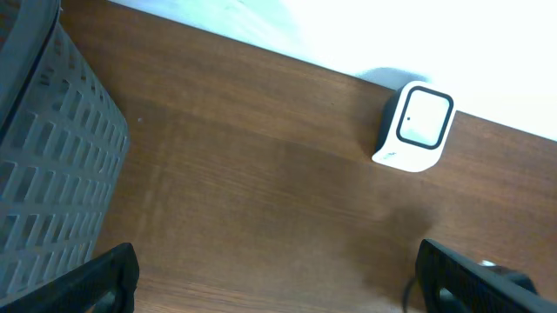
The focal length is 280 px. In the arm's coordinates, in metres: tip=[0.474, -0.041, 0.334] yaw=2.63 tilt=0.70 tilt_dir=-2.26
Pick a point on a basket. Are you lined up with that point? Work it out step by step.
Basket: pixel (64, 134)
Where the gripper would land if lowered vertically: (245, 231)
Error right in the image: about -0.169 m
Error up in the image: about 0.087 m
Image right, in the arm's axes = (cos(yaw), sin(yaw)) = (cos(2.63), sin(2.63)) = (-0.872, 0.490)
Image up, in the arm's axes = (-sin(yaw), cos(yaw)) = (-0.490, -0.872)
Move = error right * image right + error up * image up = -0.169 * (-0.872, 0.490) + 0.087 * (-0.490, -0.872) = (0.105, -0.159) m
Target = tip + move = (0.474, -0.041) + (0.105, -0.159) = (0.579, -0.200) m
Length of the move = sqrt(0.105^2 + (-0.159)^2) = 0.191 m
Lined up (within 0.02 m)? 0.191 >= 0.02, so no
